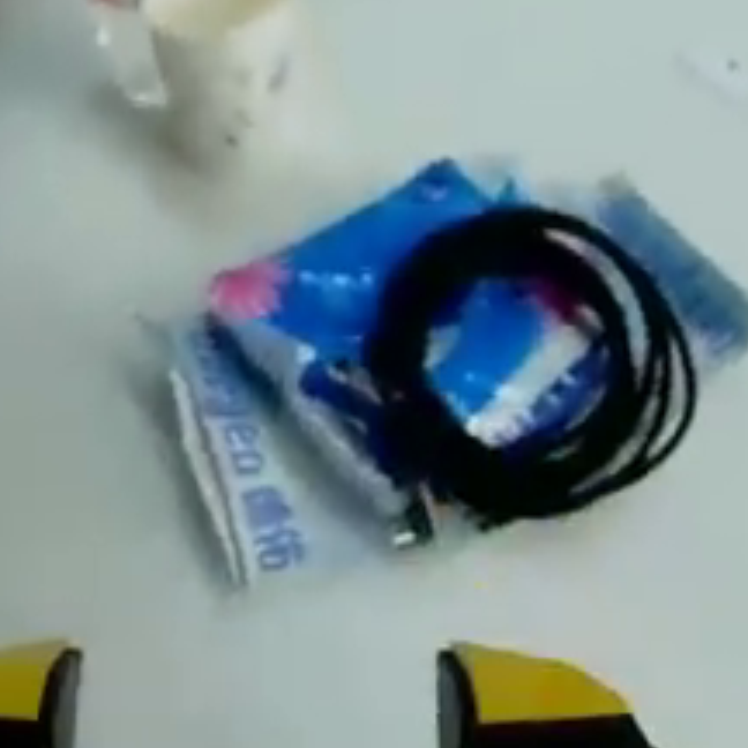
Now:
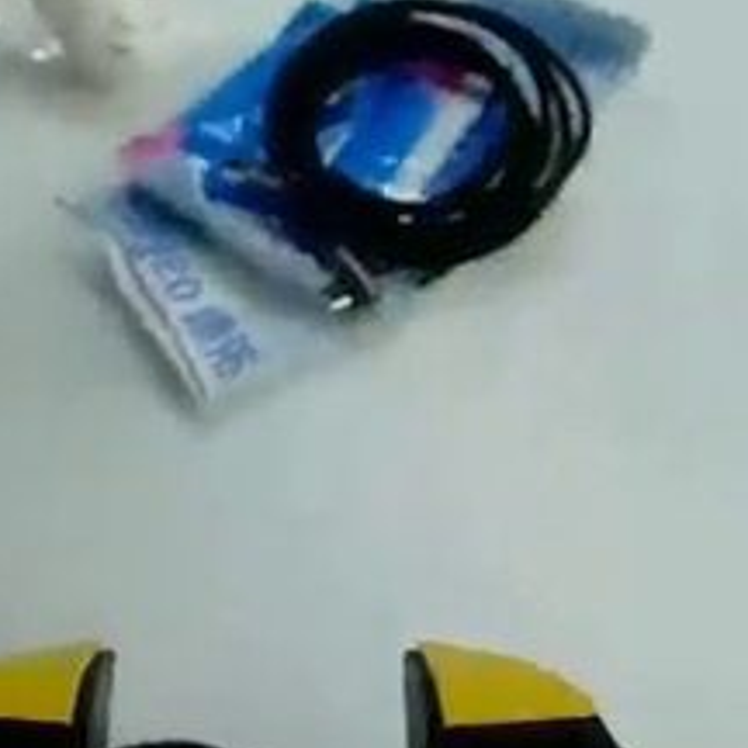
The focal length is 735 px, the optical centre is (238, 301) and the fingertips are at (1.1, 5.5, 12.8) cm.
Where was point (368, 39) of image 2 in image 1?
[497, 242]
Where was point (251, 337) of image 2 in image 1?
[303, 533]
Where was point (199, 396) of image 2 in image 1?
[238, 579]
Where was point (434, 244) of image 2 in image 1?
[510, 497]
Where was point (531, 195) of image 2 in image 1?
[614, 466]
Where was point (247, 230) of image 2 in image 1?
[332, 432]
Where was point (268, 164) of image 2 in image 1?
[373, 374]
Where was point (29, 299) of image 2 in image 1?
[77, 394]
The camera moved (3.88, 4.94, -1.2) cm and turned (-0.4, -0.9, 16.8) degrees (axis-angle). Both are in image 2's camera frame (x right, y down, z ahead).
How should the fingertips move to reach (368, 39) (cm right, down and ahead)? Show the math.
Match in image 1: (497, 242)
Lens distortion: too large to triangulate
Depth by eye ≈ 25.4 cm
Right of the camera ≈ 4.8 cm
Down from the camera ≈ -9.6 cm
Offset = (right, down, depth) - fingertips = (4.8, -9.6, 25.4) - (1.1, 5.5, 12.8) = (3.7, -15.1, 12.6) cm
Between the fingers? no
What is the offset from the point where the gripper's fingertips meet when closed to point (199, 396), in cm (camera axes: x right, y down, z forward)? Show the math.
Match in image 1: (238, 579)
Lens distortion: too large to triangulate
Depth by eye ≈ 21.6 cm
Right of the camera = (x - centre x) * depth / focal length = (199 - 238) * 21.6 / 735 = -1.1 cm
Down from the camera = (y - centre y) * depth / focal length = (396 - 301) * 21.6 / 735 = 2.8 cm
Offset = (right, down, depth) - fingertips = (-1.1, 2.8, 21.6) - (1.1, 5.5, 12.8) = (-2.2, -2.7, 8.8) cm
Between the fingers? no
